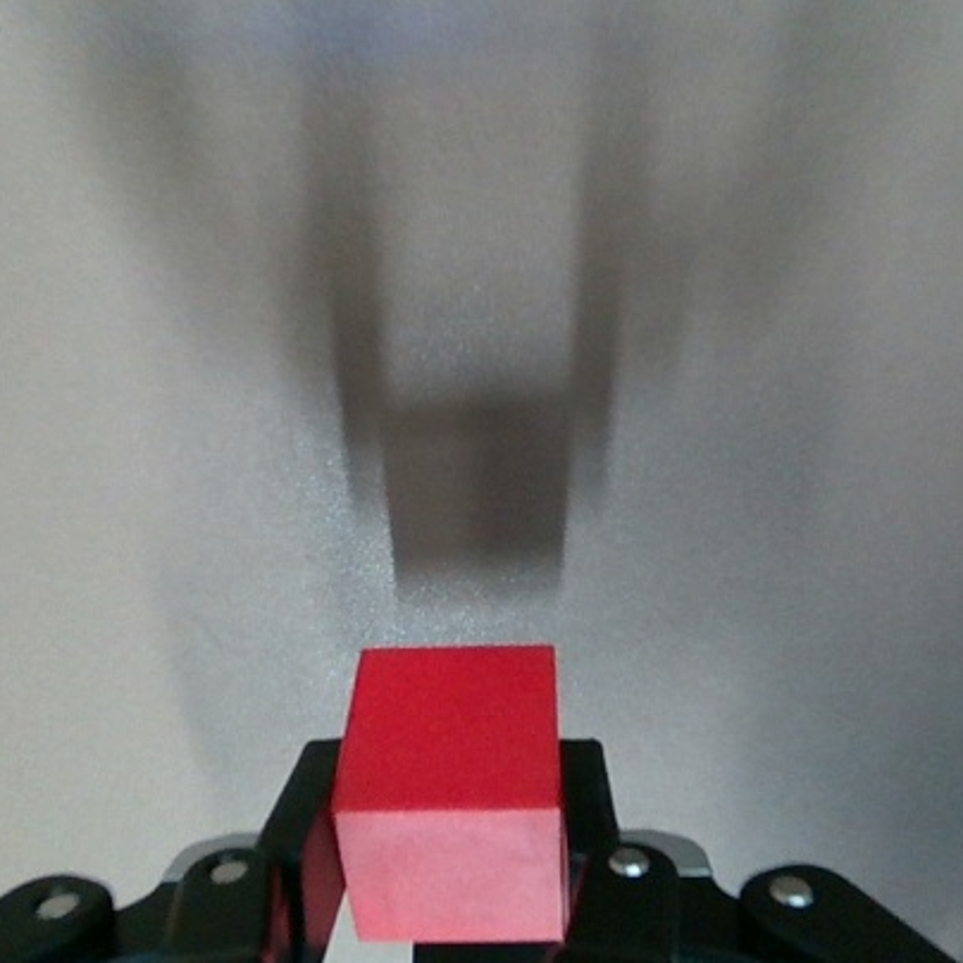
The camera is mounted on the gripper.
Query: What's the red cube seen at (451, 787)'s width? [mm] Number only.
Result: 34
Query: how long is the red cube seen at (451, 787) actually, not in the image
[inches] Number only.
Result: 1.9
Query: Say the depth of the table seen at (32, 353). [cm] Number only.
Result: 17.0
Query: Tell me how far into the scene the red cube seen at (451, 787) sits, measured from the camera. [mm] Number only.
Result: 141
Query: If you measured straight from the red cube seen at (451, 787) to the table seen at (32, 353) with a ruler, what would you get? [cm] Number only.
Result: 11.0
